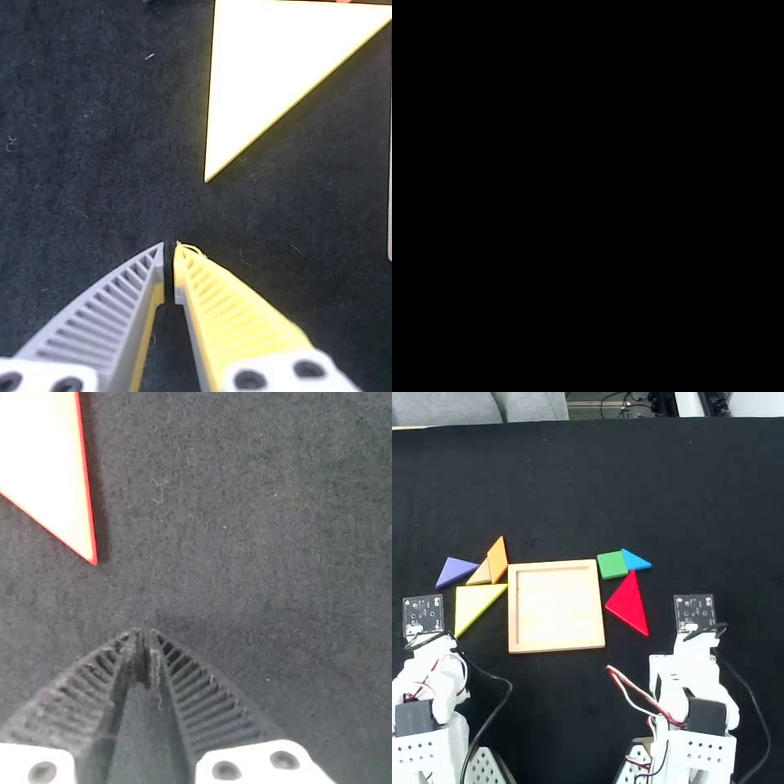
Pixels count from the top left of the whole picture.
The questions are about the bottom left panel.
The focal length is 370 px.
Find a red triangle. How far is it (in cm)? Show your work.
Location: (33, 466)
Edges: (17, 506), (81, 423)
Size in pixels = sqrt((81 - 17)^2 + (506 - 423)^2) = 105 px
Actual size: about 4.1 cm
Depth = focal length * actual size / size in pixels = 370 * 4.1 / 105 = 14.4 cm
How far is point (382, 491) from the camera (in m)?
0.153
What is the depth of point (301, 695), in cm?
14.9
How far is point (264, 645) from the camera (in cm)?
15.0
